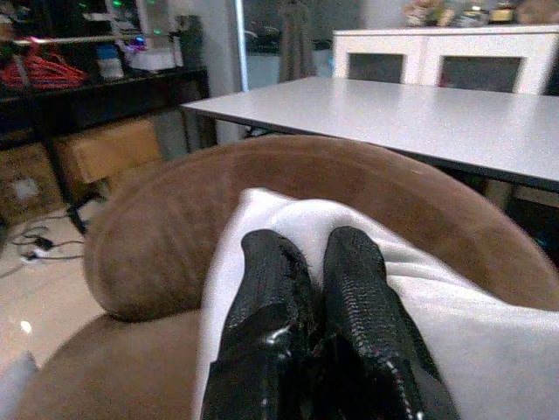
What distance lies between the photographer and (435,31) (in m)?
1.098

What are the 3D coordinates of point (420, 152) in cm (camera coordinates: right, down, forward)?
(25.2, -9.9, 63.7)

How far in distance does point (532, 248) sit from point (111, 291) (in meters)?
0.724

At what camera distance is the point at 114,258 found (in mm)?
704

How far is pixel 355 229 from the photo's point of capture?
0.089 metres

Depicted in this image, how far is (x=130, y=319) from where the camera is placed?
0.749 meters

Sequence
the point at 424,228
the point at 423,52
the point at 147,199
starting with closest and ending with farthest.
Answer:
the point at 424,228, the point at 147,199, the point at 423,52

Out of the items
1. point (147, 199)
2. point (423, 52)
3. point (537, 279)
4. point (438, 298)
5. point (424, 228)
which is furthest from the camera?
point (423, 52)

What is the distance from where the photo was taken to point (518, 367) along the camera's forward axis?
0.231ft

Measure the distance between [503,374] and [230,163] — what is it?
0.699 m

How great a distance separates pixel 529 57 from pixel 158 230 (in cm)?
106.2

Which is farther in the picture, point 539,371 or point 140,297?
point 140,297

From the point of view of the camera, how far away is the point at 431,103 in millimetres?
947

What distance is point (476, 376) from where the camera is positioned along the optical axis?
7.1cm

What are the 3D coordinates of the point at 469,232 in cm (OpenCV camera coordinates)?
(24.8, 3.2, 46.5)

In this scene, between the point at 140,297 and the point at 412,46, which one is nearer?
the point at 140,297

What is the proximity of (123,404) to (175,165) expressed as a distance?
44.9 centimetres

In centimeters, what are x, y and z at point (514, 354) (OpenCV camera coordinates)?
(4.7, 2.9, 7.1)

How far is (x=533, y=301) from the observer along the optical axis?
1.256 feet

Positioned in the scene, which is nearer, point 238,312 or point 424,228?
point 238,312

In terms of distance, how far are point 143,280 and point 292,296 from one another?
2.395 feet

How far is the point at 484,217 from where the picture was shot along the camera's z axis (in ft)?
1.582
